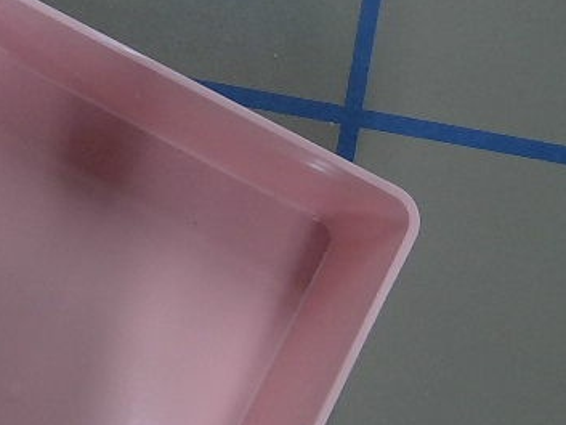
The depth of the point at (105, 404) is 37.0 centimeters.
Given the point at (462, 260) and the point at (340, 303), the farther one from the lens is the point at (462, 260).
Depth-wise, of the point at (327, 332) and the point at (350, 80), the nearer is the point at (327, 332).
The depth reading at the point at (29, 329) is 36.6 centimeters.
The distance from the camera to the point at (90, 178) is 37.6 centimeters.
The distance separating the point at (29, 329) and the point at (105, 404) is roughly 5.4 centimeters.
